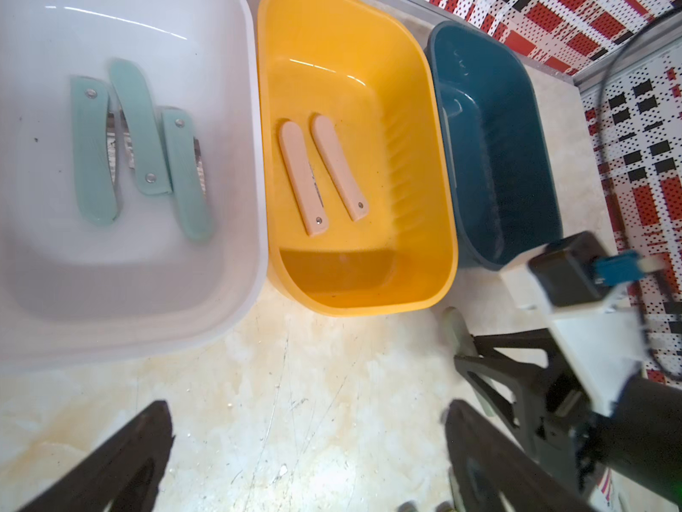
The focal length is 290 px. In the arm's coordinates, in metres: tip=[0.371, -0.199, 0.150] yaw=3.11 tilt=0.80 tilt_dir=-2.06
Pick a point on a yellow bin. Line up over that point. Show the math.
Yellow bin: at (343, 62)
Where the gripper would land: (230, 366)
Error right in the image ≈ 0.095 m
Error up in the image ≈ 0.270 m
Image right, in the arm's axes = (cos(yaw), sin(yaw)) = (cos(3.11), sin(3.11)) = (-1.000, 0.032)
Image up, in the arm's axes = (-sin(yaw), cos(yaw)) = (-0.032, -1.000)
Move = error right * image right + error up * image up = 0.095 * (-1.000, 0.032) + 0.270 * (-0.032, -1.000) = (-0.104, -0.267) m
Goal = tip + move = (0.371, -0.199) + (-0.104, -0.267) = (0.267, -0.466) m
Distance to move = sqrt((-0.104)^2 + (-0.267)^2) = 0.287 m
Already lined up (within 0.02 m)? 0.287 >= 0.02, so no
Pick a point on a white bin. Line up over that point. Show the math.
White bin: at (22, 286)
Where the gripper would land: (230, 366)
Error right in the image ≈ -0.128 m
Error up in the image ≈ 0.050 m
Image right, in the arm's axes = (cos(yaw), sin(yaw)) = (cos(3.11), sin(3.11)) = (-1.000, 0.032)
Image up, in the arm's axes = (-sin(yaw), cos(yaw)) = (-0.032, -1.000)
Move = error right * image right + error up * image up = -0.128 * (-1.000, 0.032) + 0.050 * (-0.032, -1.000) = (0.126, -0.054) m
Goal = tip + move = (0.371, -0.199) + (0.126, -0.054) = (0.497, -0.253) m
Distance to move = sqrt(0.126^2 + (-0.054)^2) = 0.137 m
Already lined up (within 0.02 m)? 0.137 >= 0.02, so no
